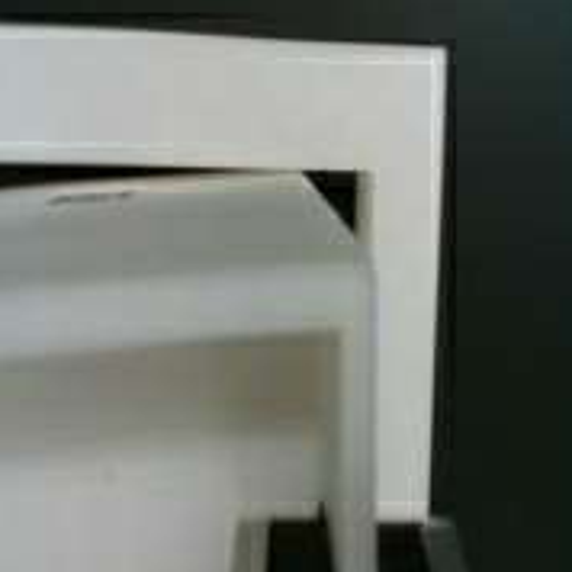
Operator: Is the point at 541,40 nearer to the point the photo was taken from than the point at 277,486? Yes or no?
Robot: no
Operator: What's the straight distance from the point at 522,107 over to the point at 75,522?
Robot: 15.8 centimetres
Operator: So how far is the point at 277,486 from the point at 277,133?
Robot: 5.9 centimetres
